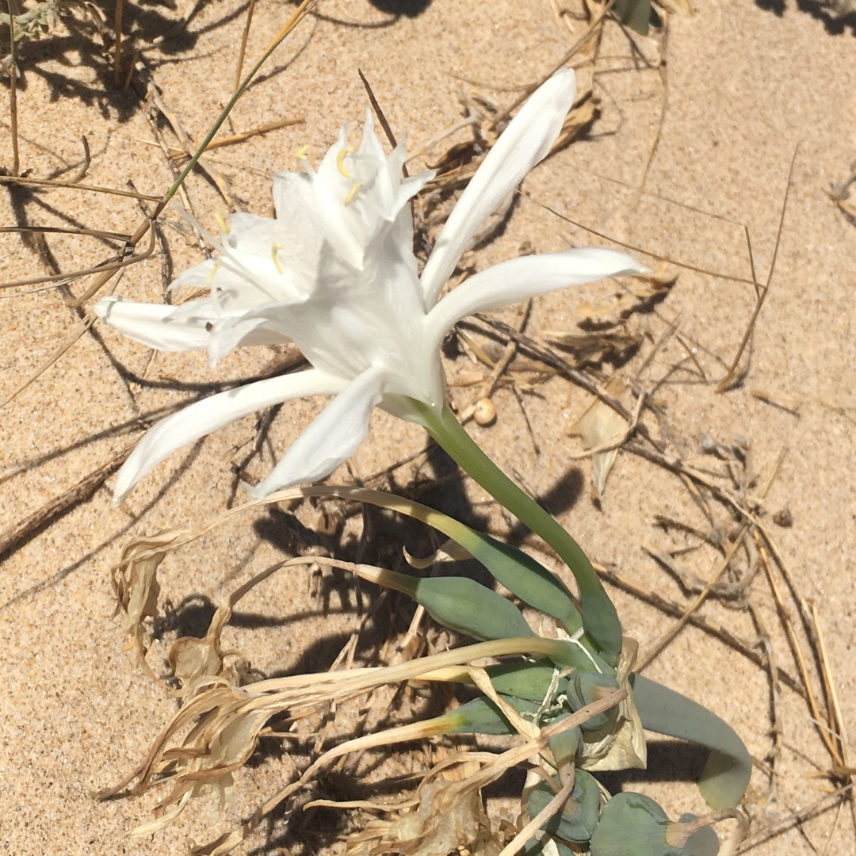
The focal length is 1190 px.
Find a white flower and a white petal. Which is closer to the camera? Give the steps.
White flower: pixel (348, 292), depth ≈ 21.5 cm
White petal: pixel (501, 174), depth ≈ 23.8 cm
Compare the depths: 21.5 < 23.8
Closer: white flower
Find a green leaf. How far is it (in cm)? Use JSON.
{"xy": [700, 731], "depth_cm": 28.3}
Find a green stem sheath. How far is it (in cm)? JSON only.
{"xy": [536, 521], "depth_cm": 23.8}
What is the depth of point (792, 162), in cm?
39.3
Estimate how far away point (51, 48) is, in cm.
34.8
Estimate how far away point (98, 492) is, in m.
0.305
